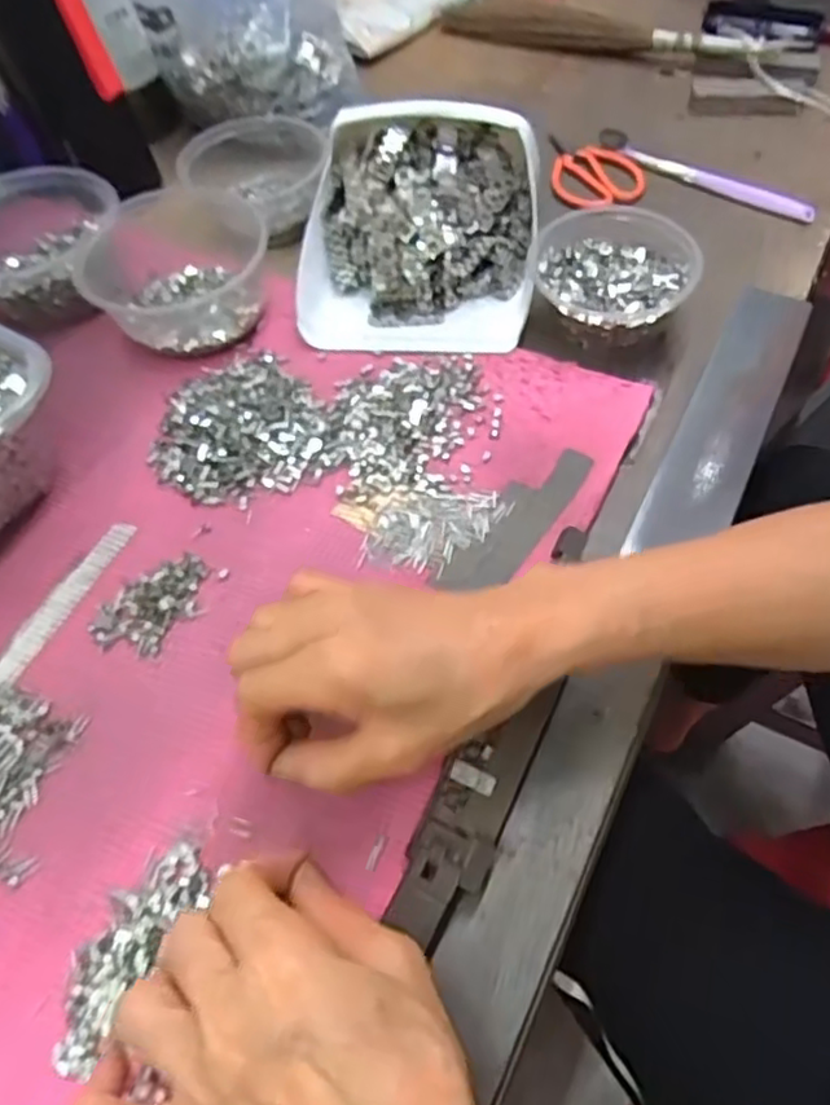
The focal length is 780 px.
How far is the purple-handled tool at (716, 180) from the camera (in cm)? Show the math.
Edges: (617, 149), (816, 212)
Real size across the line of sight: about 16.1 cm
Apparent size = sqrt((816 - 617)^2 + (212 - 149)^2) = 209 px
Distance from the camera = focal length * real size / apparent size = 780 * 16.1 / 209 = 60.1 cm
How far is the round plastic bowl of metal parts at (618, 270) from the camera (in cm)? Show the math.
Edges: (535, 268), (703, 268)
Real size across the line of sight: about 10.7 cm
Apparent size = 703 - 535 = 168 px
Distance from the camera = focal length * real size / apparent size = 780 * 10.7 / 168 = 49.7 cm
